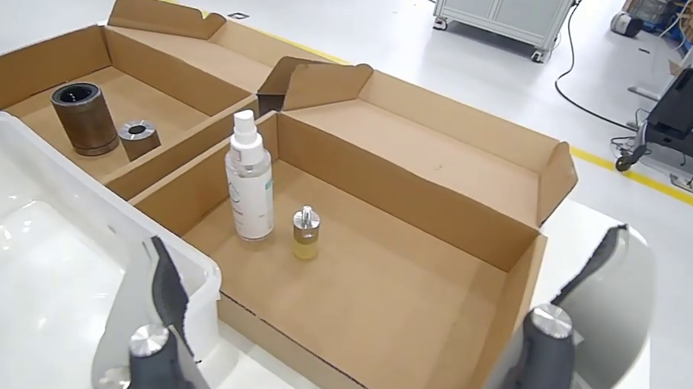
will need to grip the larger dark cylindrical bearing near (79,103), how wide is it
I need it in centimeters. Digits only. 5.2
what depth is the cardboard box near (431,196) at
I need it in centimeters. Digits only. 38.7
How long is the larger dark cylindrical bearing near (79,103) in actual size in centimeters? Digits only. 8.5
